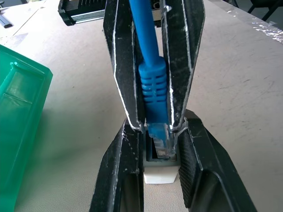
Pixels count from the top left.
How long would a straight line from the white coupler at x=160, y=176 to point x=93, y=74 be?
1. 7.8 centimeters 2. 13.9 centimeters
2
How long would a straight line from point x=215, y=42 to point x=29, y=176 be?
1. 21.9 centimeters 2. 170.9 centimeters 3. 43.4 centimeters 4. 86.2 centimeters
1
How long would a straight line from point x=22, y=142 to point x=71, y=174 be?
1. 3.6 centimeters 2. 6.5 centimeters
1
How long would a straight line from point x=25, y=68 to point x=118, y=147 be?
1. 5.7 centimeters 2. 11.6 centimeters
2
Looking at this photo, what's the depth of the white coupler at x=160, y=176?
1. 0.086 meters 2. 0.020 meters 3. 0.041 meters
1
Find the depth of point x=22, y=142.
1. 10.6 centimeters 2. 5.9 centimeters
1
